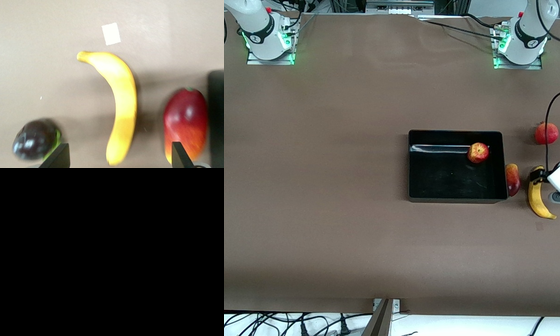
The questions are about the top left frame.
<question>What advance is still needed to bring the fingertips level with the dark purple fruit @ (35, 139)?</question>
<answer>8.9 centimeters</answer>
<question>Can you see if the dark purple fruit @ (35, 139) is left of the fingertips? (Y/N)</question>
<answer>Y</answer>
